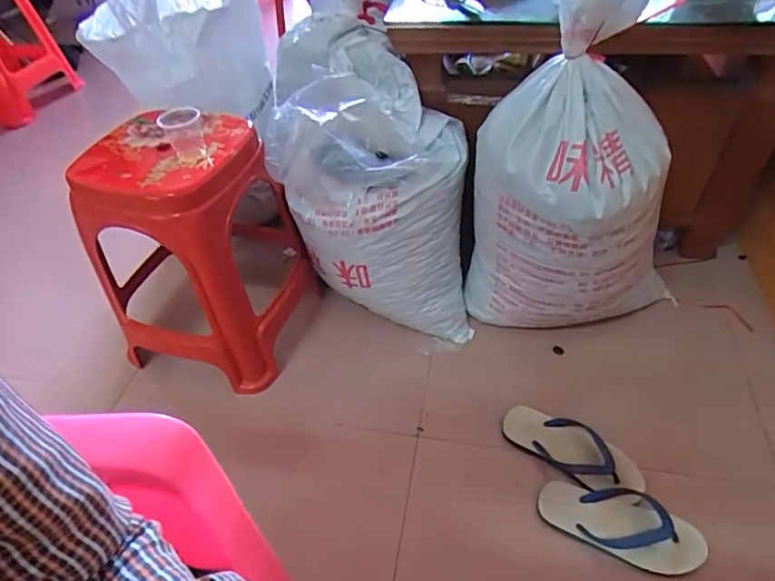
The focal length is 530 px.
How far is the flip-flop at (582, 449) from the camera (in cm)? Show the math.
Opposite edges: (509, 409), (644, 491)
Physical size ≈ 27.0 cm
Size in the image = √((644 - 509)² + (491 - 409)²) = 158 px
Distance = focal length · physical size / size in the image = 530 · 27.0 / 158 = 90.6 cm
